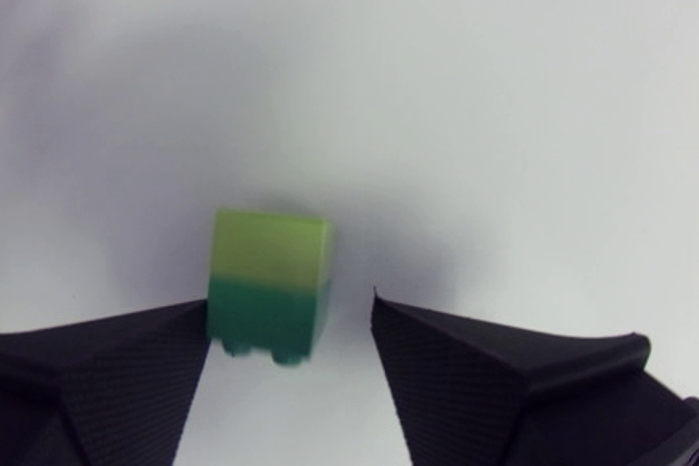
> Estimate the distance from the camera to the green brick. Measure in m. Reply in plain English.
The green brick sits about 0.10 metres away.
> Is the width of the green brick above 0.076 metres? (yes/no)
No
